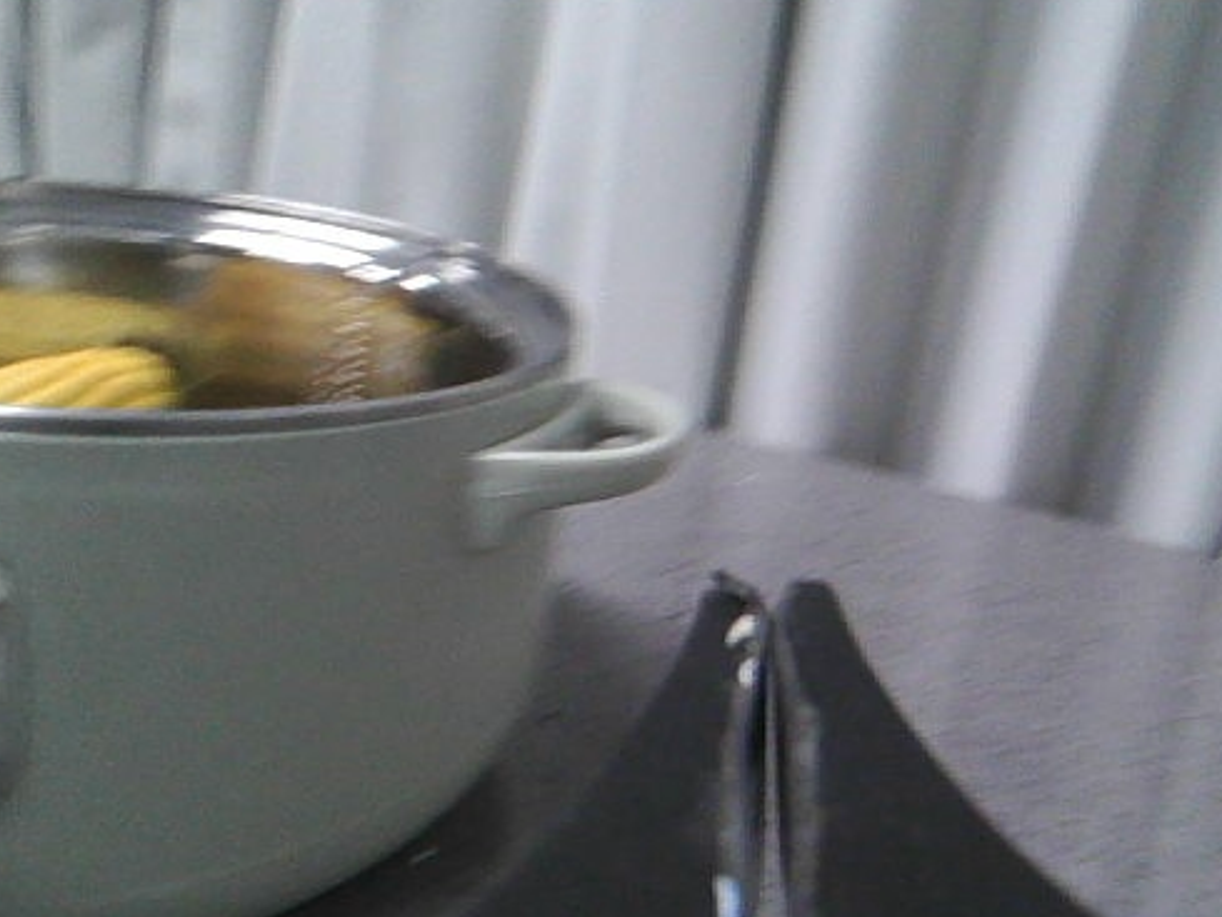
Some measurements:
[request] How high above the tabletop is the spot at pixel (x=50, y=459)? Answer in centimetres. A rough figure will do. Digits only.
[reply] 13
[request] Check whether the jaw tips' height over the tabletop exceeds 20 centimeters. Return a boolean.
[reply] False
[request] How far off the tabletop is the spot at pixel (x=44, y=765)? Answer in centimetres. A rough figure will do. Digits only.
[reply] 7
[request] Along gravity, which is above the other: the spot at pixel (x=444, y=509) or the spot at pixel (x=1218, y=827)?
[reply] spot at pixel (x=444, y=509)
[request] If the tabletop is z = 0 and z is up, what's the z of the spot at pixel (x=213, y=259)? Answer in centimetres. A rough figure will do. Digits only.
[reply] 12
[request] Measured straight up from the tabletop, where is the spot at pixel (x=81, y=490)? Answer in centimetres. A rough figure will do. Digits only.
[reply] 12
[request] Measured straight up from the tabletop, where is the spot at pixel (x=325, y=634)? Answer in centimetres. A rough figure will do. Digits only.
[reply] 9
